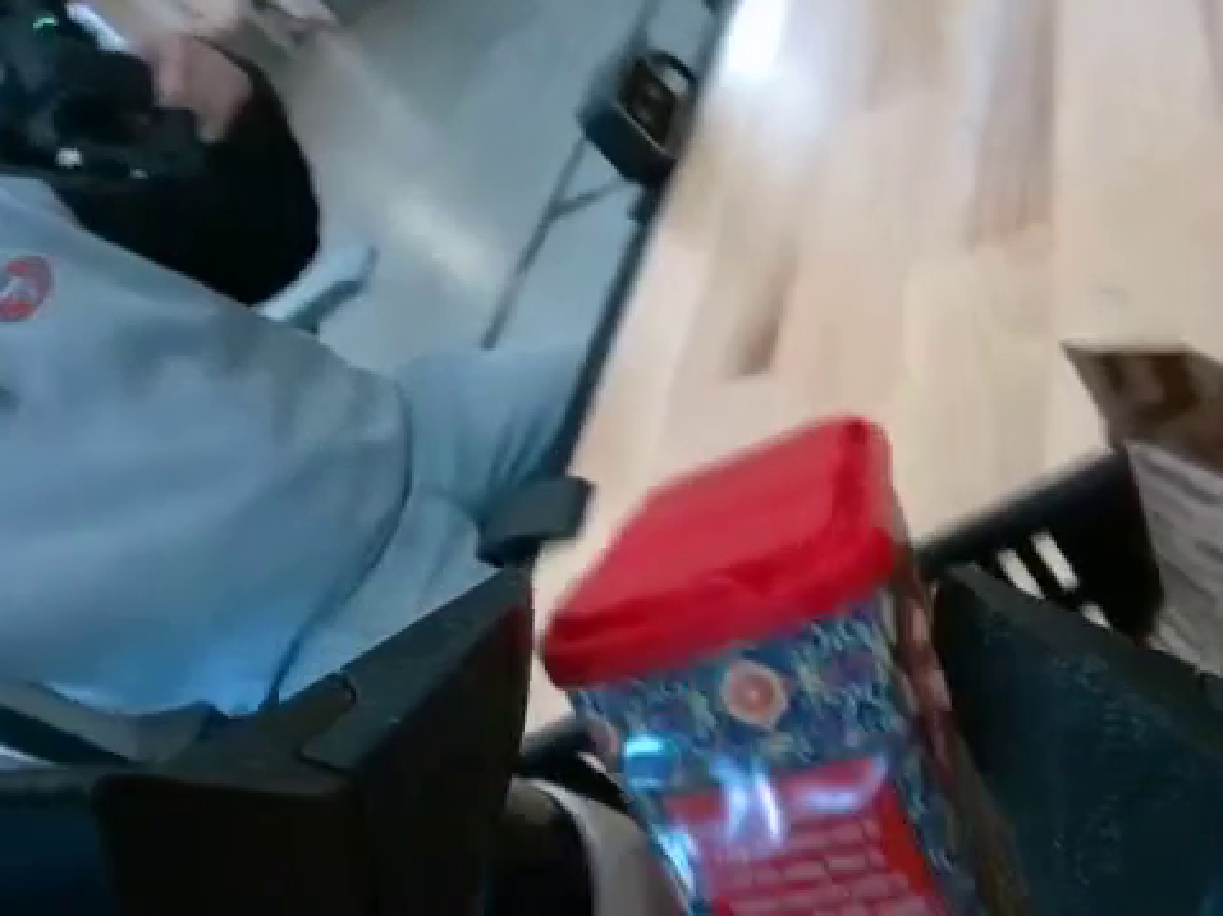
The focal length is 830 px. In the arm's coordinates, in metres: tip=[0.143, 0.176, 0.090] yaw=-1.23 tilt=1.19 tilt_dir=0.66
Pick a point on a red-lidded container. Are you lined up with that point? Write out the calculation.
Red-lidded container: pixel (763, 633)
Spot straight below the gripper: (732, 599)
Gap right in the picture ≈ 0.008 m
Gap up in the picture ≈ -0.010 m
Picture right, in the arm's axes = (cos(yaw), sin(yaw)) = (cos(-1.23), sin(-1.23)) = (0.334, -0.942)
Picture up, in the arm's axes = (-sin(yaw), cos(yaw)) = (0.942, 0.334)
Move = gap right * picture right + gap up * picture up = 0.008 * (0.334, -0.942) + (-0.010) * (0.942, 0.334) = (-0.007, -0.011) m
New position = tip + move = (0.143, 0.176) + (-0.007, -0.011) = (0.136, 0.165) m
Length of the move = sqrt((-0.007)^2 + (-0.011)^2) = 0.013 m
Lined up (within 0.02 m)? 0.013 < 0.02, so yes
